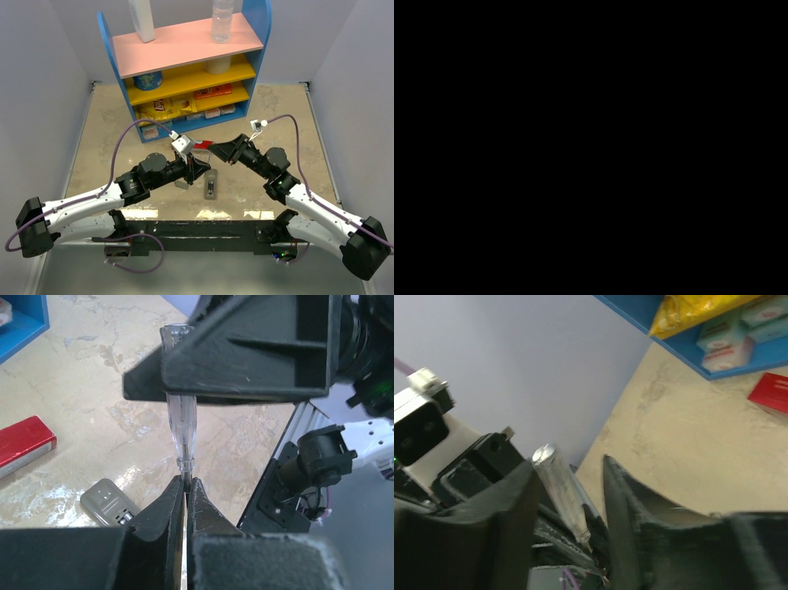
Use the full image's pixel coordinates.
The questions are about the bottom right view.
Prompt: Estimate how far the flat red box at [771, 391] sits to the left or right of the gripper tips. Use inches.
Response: right: 9.3

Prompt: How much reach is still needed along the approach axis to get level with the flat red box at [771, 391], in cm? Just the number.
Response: 15.7

